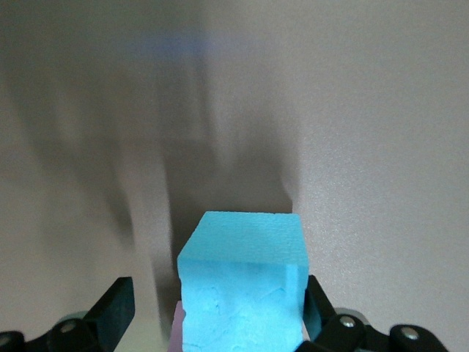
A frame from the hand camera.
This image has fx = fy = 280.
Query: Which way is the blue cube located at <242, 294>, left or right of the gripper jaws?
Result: right
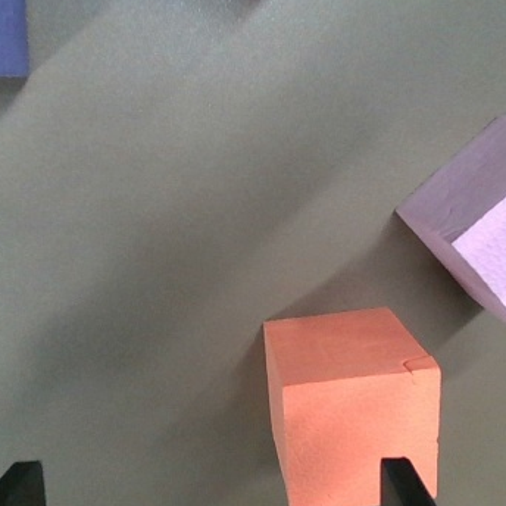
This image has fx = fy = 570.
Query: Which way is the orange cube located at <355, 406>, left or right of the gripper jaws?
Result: right
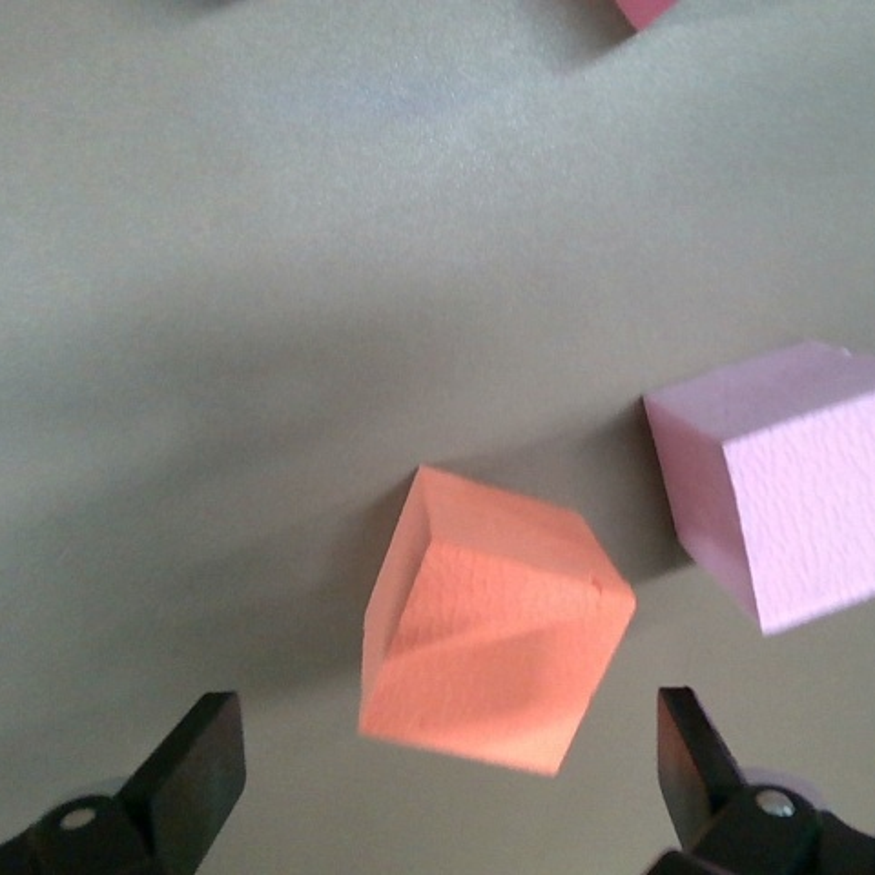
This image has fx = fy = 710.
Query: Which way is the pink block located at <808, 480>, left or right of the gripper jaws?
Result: right
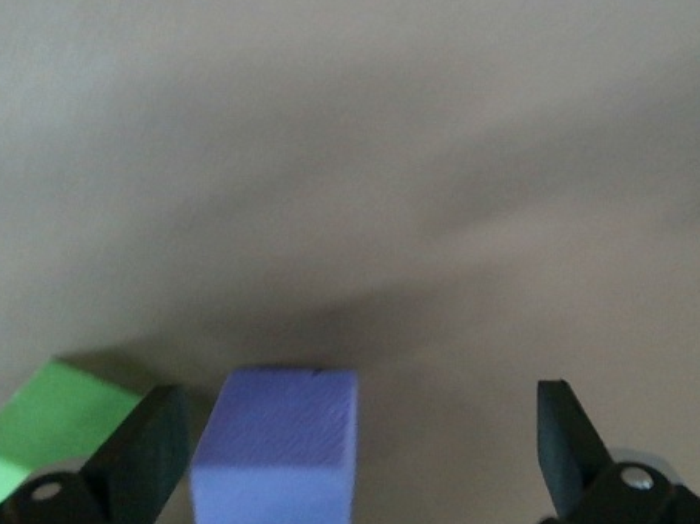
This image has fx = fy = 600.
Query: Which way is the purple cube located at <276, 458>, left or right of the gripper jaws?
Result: left
